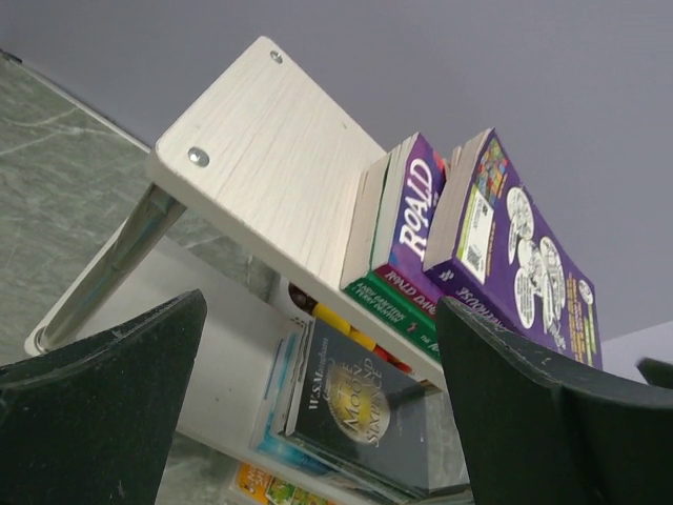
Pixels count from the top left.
Question: Depth of the surface at (617, 205) from the viewer?
Answer: 62.9 centimetres

Question: Depth of the surface at (496, 320) from the viewer?
Answer: 25.9 centimetres

Question: Depth of the surface at (655, 184) from the viewer?
Answer: 59.5 centimetres

Question: Depth of the surface at (518, 295) from the viewer?
Answer: 27.6 centimetres

Question: Depth of the surface at (657, 266) from the viewer?
Answer: 71.0 centimetres

Question: Depth of the surface at (312, 188) from the viewer?
Answer: 28.1 centimetres

